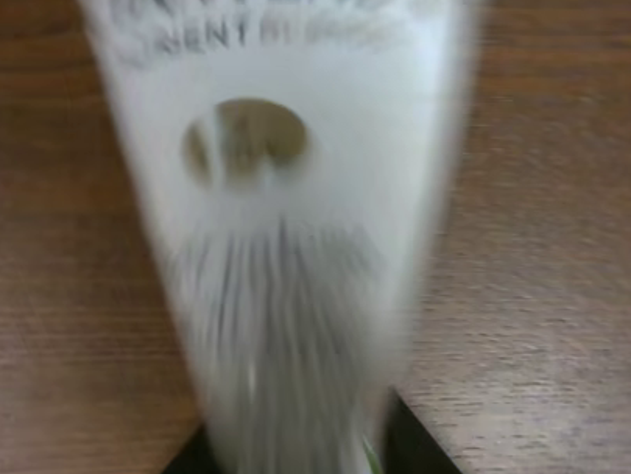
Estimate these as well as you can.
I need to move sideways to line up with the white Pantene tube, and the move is 0.6 centimetres to the left.
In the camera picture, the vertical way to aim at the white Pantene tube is up.
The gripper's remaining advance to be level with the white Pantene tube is 6.3 centimetres.
